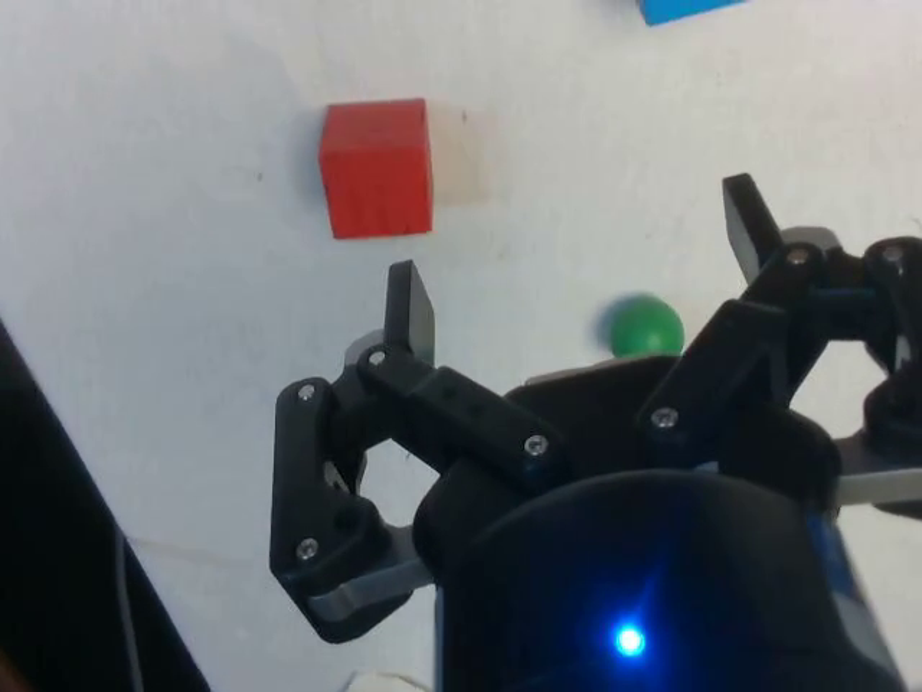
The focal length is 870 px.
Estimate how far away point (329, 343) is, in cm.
54.2
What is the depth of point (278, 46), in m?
0.422
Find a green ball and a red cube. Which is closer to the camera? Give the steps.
Green ball: at (641, 326), depth ≈ 49.4 cm
Red cube: at (376, 165), depth ≈ 40.6 cm
Compare the depths: 40.6 < 49.4
Answer: red cube
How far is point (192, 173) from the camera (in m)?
0.465
